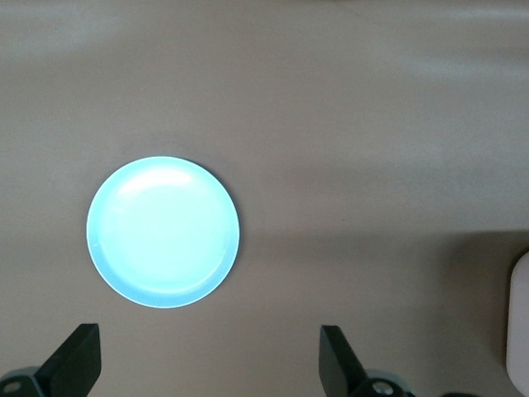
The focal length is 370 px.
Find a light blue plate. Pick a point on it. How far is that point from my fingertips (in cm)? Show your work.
Where the fingertips would meet: pixel (209, 346), depth ≈ 16.4 cm
Light blue plate: pixel (163, 222), depth ≈ 45.6 cm
Forward = object depth − fingertip depth = 45.6 − 16.4 = 29.2 cm
Right of the fingertips ≈ -7.5 cm
Down from the fingertips ≈ -4.1 cm
Straight-line distance = √(forward² + right² + down²) = √(29.2² + (-7.5)² + (-4.1)²) = 30.4 cm
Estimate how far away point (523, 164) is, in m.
0.450
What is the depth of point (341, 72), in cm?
44.3
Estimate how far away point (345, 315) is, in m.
0.472
